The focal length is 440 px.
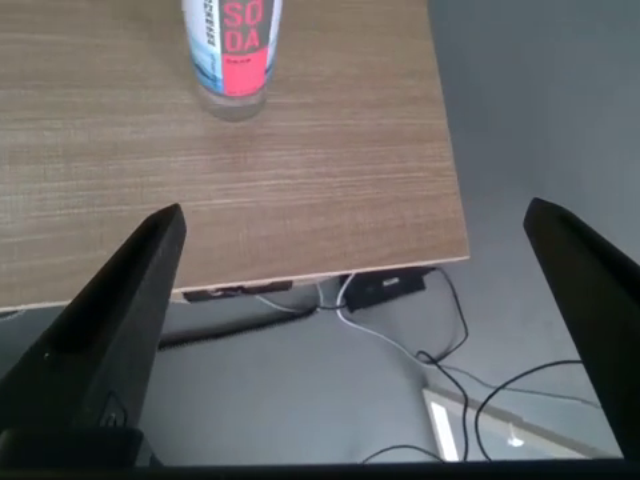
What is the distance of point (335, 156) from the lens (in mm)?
361

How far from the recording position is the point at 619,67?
1.449 meters

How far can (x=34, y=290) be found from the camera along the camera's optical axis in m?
0.301

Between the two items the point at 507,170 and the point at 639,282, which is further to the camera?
the point at 507,170

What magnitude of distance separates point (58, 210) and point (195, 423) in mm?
836

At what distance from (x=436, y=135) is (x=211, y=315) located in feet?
2.669

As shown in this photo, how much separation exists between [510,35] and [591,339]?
156.1cm

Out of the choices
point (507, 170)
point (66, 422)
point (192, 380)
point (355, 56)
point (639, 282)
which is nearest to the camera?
point (66, 422)

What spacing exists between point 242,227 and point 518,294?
110.6 cm

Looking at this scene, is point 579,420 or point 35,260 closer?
point 35,260

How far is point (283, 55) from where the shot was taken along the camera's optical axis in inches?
14.53

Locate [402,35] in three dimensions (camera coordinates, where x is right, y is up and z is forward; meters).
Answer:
(0.075, 0.188, 0.395)

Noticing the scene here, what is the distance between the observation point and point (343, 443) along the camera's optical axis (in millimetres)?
1075

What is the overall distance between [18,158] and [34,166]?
1.3cm

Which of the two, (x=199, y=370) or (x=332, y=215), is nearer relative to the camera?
(x=332, y=215)

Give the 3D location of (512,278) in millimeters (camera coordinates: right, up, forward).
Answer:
(552, -108, 1240)

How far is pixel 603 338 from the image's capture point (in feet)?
0.296

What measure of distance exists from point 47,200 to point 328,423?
931mm

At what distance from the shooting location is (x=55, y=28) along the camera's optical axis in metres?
0.335

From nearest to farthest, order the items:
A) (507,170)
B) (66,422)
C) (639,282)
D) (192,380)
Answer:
1. (66,422)
2. (639,282)
3. (192,380)
4. (507,170)

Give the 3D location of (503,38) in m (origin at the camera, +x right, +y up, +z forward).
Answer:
(0.587, 0.648, 1.378)

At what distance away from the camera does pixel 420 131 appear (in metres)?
0.380

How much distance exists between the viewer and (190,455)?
0.997m
